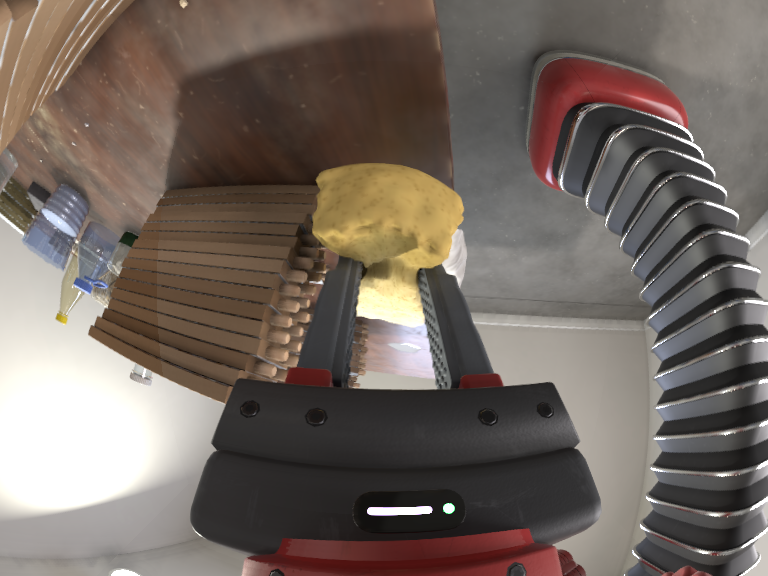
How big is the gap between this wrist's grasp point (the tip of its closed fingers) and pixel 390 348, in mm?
610

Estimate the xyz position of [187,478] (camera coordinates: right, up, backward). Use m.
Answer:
(-1.671, -1.620, -1.678)

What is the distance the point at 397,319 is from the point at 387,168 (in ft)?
0.407

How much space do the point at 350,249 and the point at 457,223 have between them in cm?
5.2

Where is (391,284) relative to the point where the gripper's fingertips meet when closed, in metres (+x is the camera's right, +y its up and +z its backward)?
(0.001, -0.018, 0.010)

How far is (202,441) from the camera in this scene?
6.338 ft

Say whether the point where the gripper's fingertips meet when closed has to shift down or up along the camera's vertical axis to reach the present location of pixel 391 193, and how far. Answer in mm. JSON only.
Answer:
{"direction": "up", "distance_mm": 22}

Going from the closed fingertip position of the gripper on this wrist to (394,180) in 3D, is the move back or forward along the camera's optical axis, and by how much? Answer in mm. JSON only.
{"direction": "back", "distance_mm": 40}

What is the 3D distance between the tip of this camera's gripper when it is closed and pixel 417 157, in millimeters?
81

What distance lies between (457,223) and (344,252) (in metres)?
0.055

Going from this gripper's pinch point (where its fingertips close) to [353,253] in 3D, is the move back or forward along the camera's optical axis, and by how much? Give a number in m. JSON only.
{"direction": "back", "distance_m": 0.033}

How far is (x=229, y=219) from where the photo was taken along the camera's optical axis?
22.2 centimetres

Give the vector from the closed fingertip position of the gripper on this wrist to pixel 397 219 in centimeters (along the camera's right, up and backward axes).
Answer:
(0.3, 0.9, 4.9)

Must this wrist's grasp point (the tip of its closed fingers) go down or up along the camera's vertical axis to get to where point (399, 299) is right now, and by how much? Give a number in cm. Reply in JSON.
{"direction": "down", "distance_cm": 2.6}

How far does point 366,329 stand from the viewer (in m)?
0.591

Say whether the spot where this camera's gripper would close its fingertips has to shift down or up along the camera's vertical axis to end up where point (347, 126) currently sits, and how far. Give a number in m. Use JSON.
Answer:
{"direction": "up", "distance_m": 0.090}

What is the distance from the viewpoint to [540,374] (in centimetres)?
211.0

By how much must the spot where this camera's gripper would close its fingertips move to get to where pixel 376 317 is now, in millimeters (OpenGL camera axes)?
(-9, -43, -60)

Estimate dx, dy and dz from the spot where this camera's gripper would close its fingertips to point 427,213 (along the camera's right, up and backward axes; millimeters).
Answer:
(16, 13, 42)

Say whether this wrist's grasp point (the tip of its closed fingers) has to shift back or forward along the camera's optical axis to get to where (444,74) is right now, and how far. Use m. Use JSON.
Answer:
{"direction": "back", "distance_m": 0.034}
